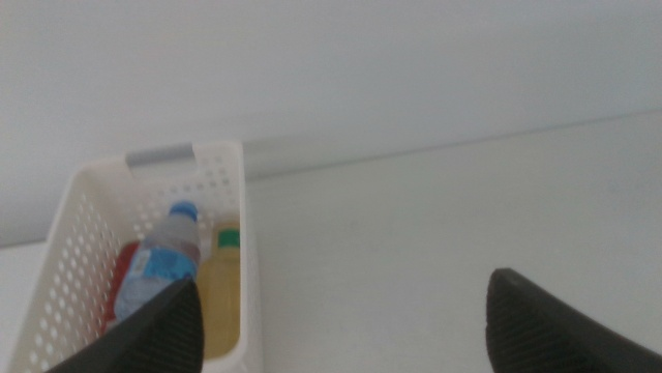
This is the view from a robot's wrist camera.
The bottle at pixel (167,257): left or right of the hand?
left
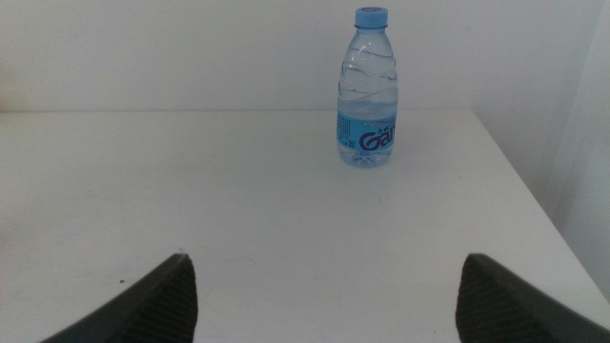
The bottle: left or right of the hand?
right
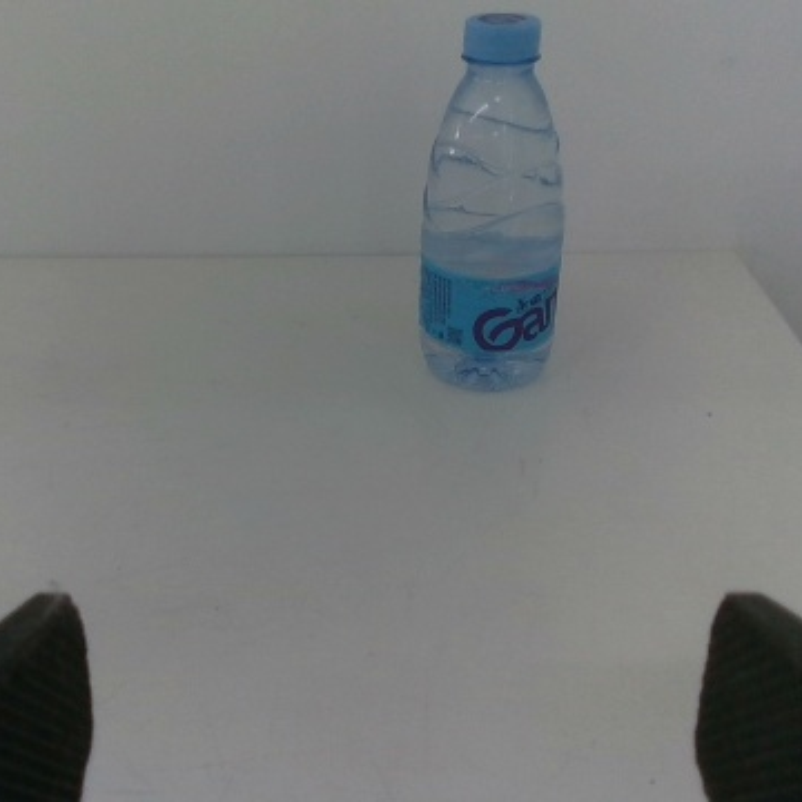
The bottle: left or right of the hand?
right
